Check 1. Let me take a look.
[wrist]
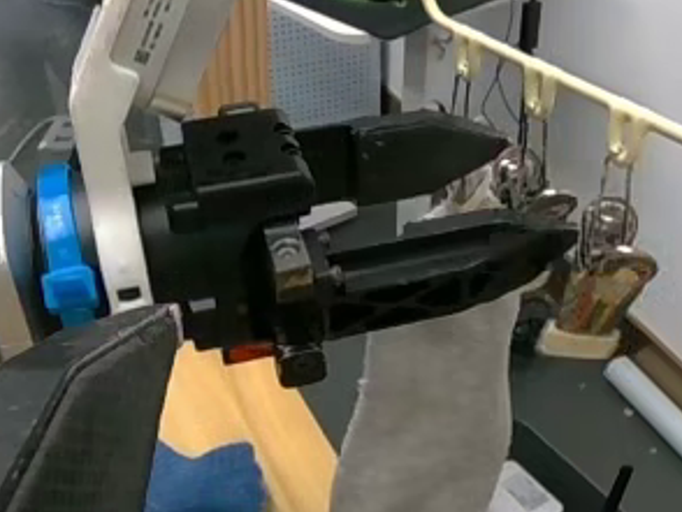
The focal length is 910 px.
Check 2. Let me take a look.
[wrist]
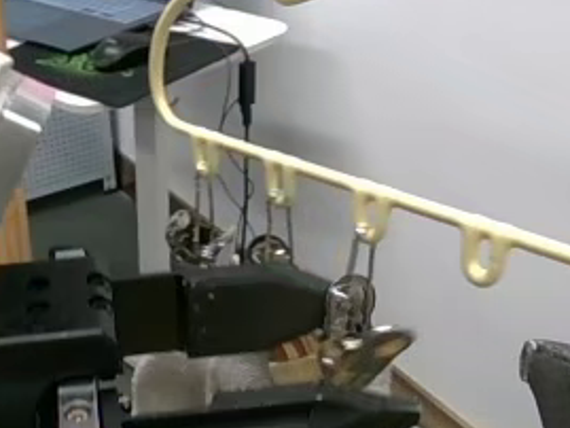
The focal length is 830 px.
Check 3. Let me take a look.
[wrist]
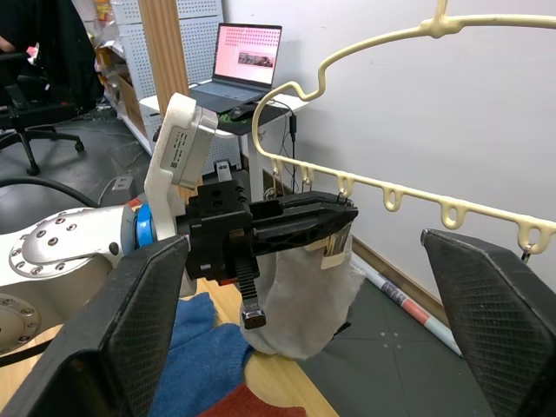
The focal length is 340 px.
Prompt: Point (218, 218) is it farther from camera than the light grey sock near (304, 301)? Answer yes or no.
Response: No.

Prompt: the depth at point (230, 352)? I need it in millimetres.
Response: 379 millimeters.

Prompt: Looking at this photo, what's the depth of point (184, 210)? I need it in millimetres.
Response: 194 millimeters.

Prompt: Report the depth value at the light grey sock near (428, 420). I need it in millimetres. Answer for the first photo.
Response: 298 millimeters.

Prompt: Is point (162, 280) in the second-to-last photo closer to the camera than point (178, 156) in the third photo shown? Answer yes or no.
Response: No.

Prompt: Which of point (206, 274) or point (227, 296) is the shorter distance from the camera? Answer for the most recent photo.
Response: Point (206, 274).

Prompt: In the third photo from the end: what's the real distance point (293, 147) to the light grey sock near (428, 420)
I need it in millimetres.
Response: 121 millimeters.

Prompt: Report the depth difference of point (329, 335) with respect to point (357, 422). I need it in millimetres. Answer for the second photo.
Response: 35 millimeters.

